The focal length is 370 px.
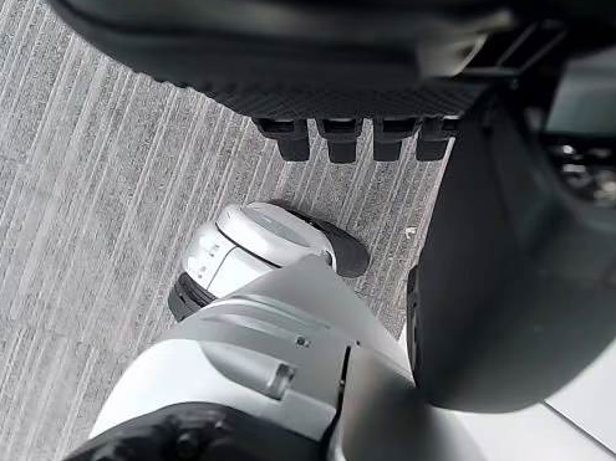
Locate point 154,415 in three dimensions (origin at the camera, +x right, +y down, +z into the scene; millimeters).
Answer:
(-30, 37, 78)

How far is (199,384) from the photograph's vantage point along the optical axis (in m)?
0.09

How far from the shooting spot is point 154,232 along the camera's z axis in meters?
0.59

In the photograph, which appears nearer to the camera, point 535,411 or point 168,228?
point 535,411

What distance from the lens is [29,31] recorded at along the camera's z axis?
0.57 meters

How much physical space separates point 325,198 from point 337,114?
508 millimetres

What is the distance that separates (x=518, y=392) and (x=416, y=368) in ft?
0.12

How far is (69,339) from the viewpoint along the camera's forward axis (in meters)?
0.60

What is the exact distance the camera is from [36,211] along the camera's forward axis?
1.935 ft

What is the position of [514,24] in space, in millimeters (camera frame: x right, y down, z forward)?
(26, -26, 43)

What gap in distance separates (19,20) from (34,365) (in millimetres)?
503

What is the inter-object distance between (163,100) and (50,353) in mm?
417

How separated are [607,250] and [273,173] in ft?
1.83

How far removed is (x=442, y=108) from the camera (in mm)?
67

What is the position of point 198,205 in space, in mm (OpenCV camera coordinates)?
(-164, -38, 589)

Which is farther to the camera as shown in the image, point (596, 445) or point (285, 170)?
point (285, 170)

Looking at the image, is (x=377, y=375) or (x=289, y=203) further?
(x=289, y=203)

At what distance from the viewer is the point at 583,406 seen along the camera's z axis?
0.22 m

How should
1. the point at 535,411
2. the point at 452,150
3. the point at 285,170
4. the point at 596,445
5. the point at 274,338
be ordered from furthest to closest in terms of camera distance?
the point at 285,170 > the point at 535,411 > the point at 596,445 > the point at 274,338 > the point at 452,150

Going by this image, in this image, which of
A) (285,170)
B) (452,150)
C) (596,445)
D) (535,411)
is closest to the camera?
(452,150)

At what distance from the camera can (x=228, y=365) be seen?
8.9cm

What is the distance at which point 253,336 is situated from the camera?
0.327 ft

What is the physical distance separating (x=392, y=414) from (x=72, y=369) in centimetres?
64.3
